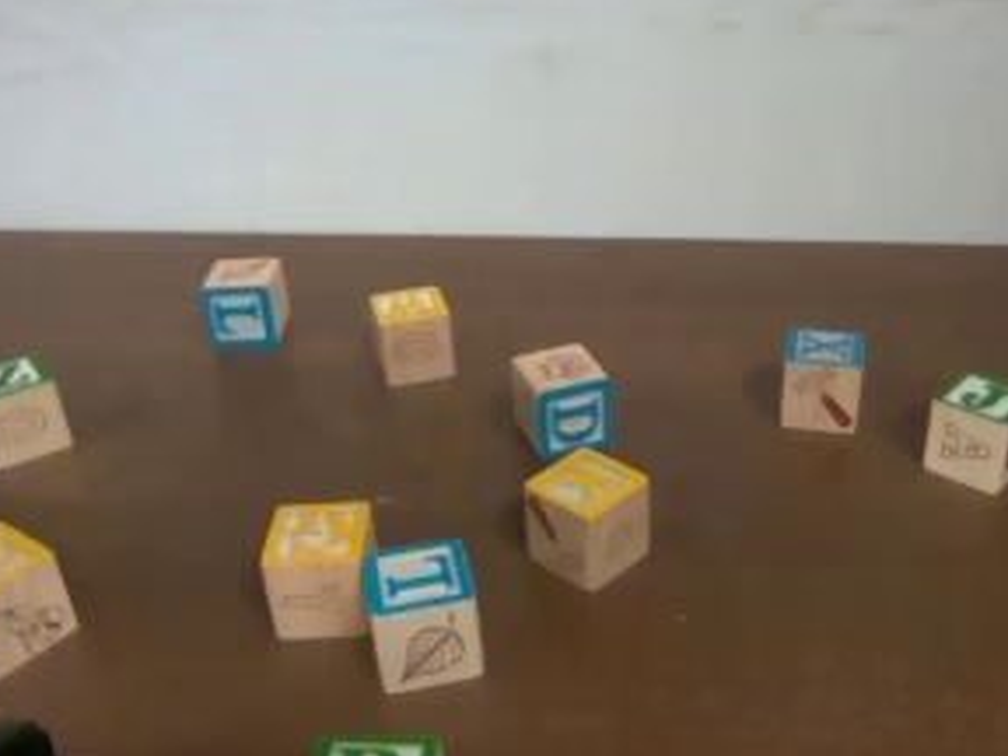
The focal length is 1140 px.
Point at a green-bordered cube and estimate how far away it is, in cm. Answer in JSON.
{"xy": [12, 397], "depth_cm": 43.4}
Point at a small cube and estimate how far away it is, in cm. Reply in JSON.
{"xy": [985, 407], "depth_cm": 41.3}
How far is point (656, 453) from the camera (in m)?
0.443
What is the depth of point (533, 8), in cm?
56.9
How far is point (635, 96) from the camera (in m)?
0.587
